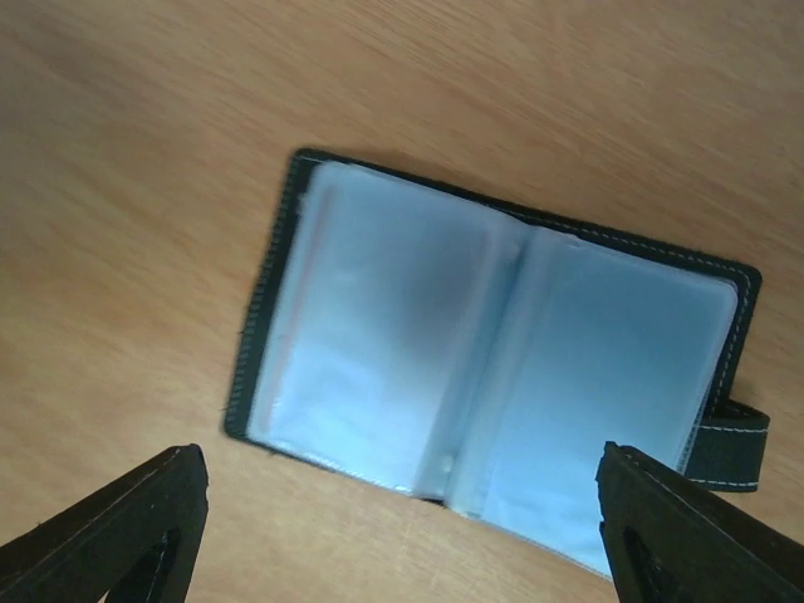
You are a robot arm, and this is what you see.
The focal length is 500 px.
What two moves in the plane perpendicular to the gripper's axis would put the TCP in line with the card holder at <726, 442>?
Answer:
It's 0.096 m right and 0.030 m down.
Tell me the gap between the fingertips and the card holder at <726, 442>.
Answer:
Around 0.109 m to the card holder at <726, 442>.
